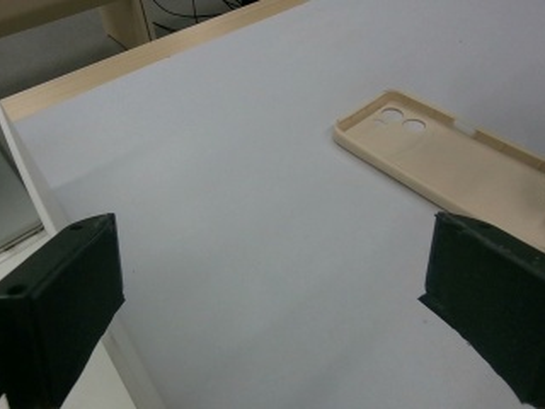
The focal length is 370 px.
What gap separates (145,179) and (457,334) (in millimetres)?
218

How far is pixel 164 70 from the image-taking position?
0.379m

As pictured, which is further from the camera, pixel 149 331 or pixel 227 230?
pixel 227 230

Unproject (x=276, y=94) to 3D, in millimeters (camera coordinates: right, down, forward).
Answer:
(3, -102, 343)

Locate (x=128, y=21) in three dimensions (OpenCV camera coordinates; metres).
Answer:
(-0.663, -0.845, 1.641)

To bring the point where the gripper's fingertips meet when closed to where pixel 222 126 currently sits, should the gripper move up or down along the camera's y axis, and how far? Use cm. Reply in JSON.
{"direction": "up", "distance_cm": 7.2}

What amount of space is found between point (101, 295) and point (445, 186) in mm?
238

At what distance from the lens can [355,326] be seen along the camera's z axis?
0.194 metres

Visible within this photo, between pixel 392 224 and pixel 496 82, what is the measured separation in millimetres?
208

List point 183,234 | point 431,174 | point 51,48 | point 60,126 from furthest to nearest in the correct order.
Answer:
point 51,48 > point 60,126 > point 431,174 > point 183,234

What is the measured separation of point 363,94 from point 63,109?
0.280 m

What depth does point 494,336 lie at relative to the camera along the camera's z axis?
0.258 feet

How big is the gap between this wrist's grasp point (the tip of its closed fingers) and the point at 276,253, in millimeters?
114

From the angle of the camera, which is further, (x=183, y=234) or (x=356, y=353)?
(x=183, y=234)

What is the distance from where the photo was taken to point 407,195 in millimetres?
255

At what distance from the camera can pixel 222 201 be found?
25.2cm

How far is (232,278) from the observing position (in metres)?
0.212

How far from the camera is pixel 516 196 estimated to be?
0.821ft

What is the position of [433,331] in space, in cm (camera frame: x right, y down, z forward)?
(8.1, 6.4, 19.3)

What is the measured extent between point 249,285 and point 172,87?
0.233 metres

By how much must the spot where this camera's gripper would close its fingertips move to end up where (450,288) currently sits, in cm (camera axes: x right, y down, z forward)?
(4.0, 1.3, -2.2)

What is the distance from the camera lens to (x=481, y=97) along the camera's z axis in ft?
1.091

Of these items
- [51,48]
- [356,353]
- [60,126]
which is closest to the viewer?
[356,353]

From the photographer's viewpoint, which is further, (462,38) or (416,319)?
(462,38)

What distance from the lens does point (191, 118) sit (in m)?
0.319

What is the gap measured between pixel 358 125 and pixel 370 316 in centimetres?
16.4

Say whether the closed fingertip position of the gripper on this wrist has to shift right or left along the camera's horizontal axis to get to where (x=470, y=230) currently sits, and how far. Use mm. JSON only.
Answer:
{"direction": "right", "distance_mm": 42}
